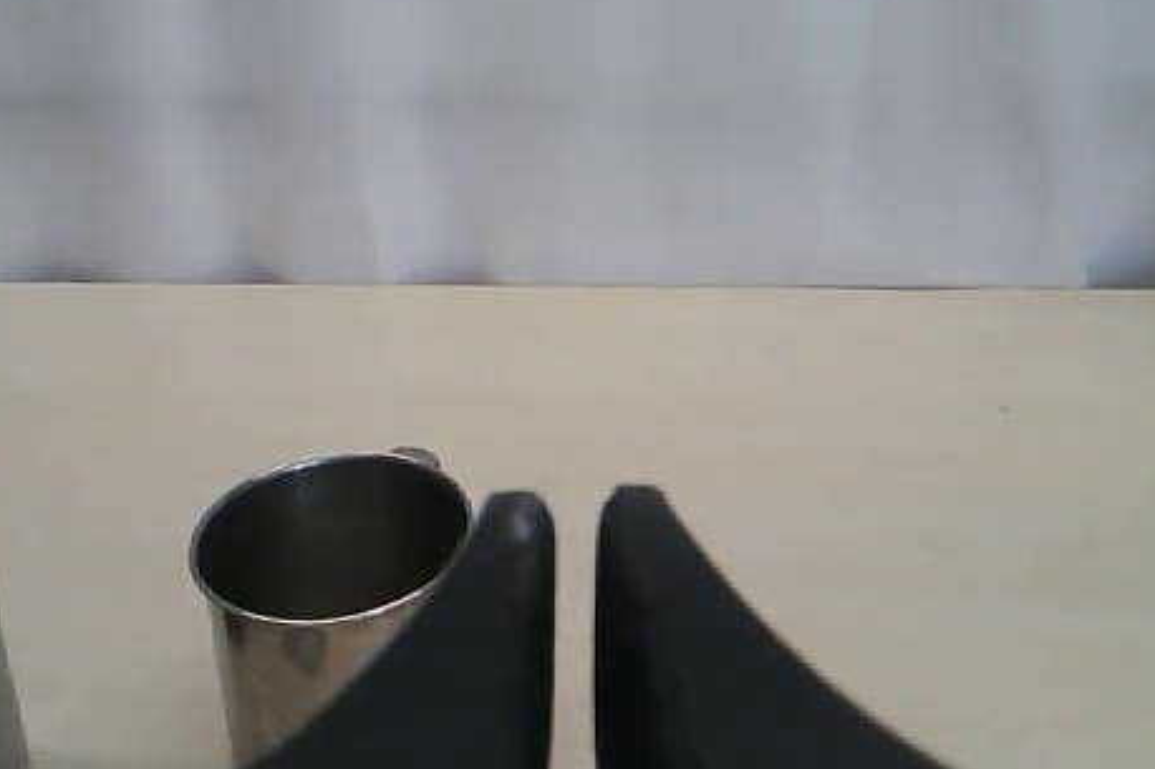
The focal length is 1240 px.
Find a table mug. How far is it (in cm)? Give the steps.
Position in the image: (324, 548)
Edge pixels: (218, 656), (423, 451)
Size in the image = √((423 − 218)² + (656 − 451)²) = 290 px
Real size ≈ 8.8 cm
Depth = focal length × real size / size in the image = 1240 × 8.8 / 290 = 37.6 cm
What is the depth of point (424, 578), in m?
0.407
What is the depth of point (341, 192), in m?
0.749
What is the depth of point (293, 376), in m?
0.659
